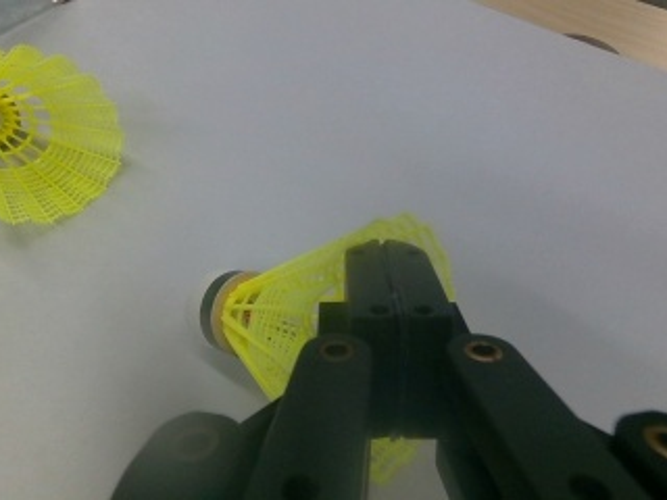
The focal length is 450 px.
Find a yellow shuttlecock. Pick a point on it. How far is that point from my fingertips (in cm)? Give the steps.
Where the fingertips would meet: pixel (377, 275), depth ≈ 11.2 cm
Yellow shuttlecock: pixel (21, 136), depth ≈ 20.3 cm
Forward = object depth − fingertip depth = 20.3 − 11.2 = 9.1 cm
Right of the fingertips ≈ -15.3 cm
Down from the fingertips ≈ -5.8 cm
Straight-line distance = √(forward² + right² + down²) = √(9.1² + (-15.3)² + (-5.8)²) = 18.7 cm
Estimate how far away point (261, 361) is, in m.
0.126
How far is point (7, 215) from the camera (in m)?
0.170
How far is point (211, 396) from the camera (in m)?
0.148
